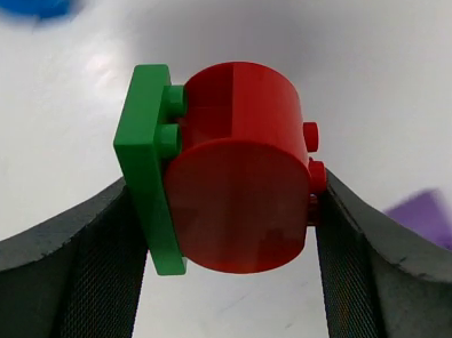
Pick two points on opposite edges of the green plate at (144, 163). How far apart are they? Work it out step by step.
Actual size ≈ 5.5 cm
Edge pixels: (149, 64), (149, 250)
Size in the image = 250 - 64 = 186 px
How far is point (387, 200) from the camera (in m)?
0.250
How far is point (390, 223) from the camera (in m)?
0.095
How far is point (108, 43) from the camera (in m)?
0.191
